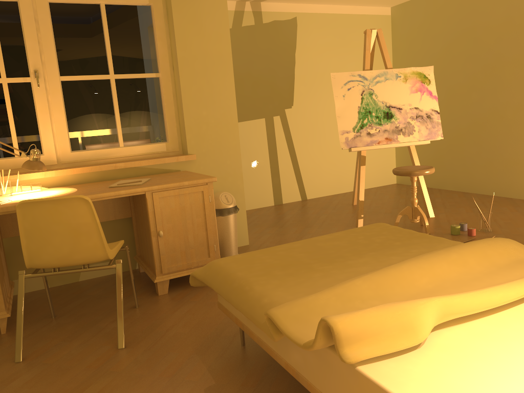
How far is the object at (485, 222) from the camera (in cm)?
377.6
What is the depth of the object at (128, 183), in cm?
299.5
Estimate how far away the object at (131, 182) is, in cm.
306.6
